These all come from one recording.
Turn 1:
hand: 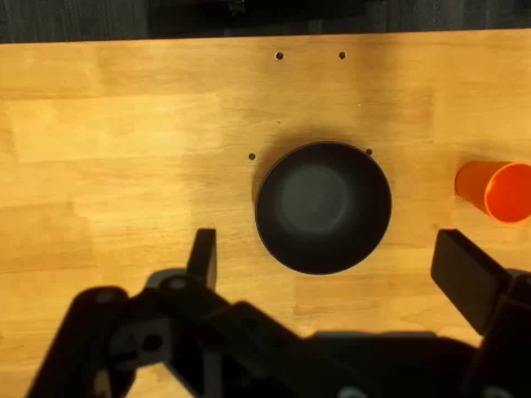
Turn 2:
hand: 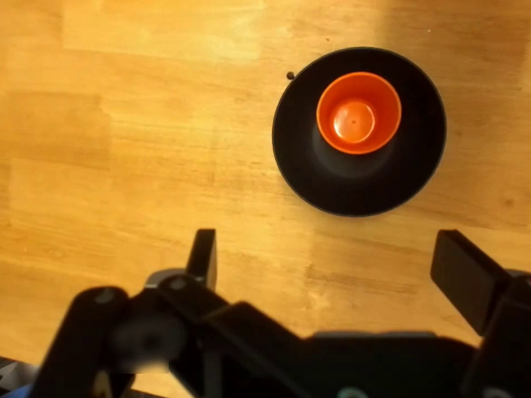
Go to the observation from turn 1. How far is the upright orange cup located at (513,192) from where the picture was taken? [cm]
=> 56.6cm
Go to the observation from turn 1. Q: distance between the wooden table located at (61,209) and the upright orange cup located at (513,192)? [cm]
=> 61.5cm
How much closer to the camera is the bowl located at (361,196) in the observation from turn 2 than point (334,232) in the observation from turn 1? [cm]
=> 11.1cm
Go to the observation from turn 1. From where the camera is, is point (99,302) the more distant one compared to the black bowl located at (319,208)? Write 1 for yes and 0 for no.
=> 0
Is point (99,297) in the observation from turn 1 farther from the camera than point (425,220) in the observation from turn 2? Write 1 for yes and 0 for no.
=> 0
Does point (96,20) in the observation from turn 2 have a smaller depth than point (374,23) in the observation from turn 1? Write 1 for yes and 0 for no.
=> 1
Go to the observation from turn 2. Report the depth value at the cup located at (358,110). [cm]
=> 46.6cm
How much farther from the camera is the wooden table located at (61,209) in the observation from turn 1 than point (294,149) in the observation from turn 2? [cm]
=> 7.2cm
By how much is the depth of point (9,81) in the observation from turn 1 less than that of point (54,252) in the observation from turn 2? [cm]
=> 7.5cm
